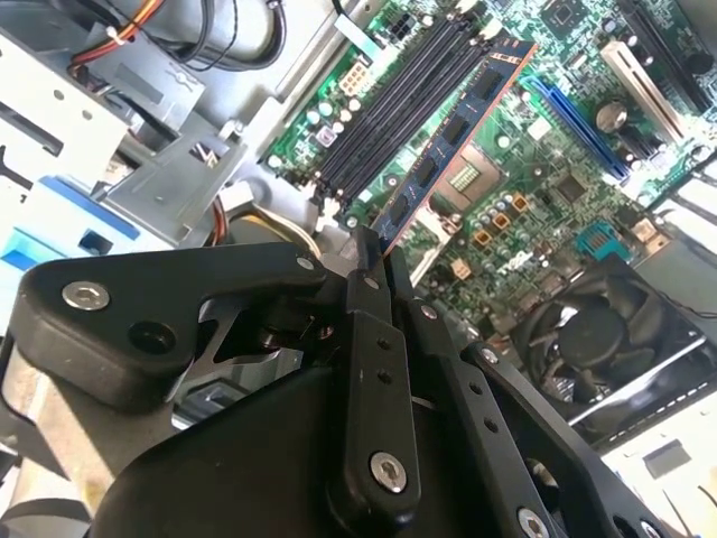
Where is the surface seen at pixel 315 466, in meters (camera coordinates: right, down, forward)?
(-0.006, 0.030, 0.067)

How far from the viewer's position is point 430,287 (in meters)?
0.37

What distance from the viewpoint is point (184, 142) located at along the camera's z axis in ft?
0.84

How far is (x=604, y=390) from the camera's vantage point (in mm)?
247

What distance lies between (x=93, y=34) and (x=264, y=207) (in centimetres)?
15.0

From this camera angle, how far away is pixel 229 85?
0.979ft

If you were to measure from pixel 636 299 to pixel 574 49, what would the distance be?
0.16 metres

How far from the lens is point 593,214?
339mm

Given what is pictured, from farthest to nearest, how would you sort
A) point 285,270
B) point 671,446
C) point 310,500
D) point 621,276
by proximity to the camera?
point 671,446
point 621,276
point 285,270
point 310,500

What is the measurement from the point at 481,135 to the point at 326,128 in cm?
10.7

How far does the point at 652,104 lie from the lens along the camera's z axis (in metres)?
0.29

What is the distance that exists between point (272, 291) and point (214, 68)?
0.818ft

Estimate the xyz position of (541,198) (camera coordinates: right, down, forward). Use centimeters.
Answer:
(13.7, -5.2, 32.9)

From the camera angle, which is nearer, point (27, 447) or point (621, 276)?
point (27, 447)

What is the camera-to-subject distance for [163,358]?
2.61 inches

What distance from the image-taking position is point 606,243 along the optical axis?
32.6 centimetres

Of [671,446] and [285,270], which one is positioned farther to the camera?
[671,446]

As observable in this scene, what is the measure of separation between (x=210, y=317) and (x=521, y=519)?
0.06m

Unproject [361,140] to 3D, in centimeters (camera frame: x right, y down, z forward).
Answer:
(0.2, -8.7, 30.0)

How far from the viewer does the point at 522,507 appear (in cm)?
6.6

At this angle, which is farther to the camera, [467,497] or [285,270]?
[285,270]

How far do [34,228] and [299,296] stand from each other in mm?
127

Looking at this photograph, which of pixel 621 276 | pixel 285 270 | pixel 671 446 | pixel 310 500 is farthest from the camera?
pixel 671 446
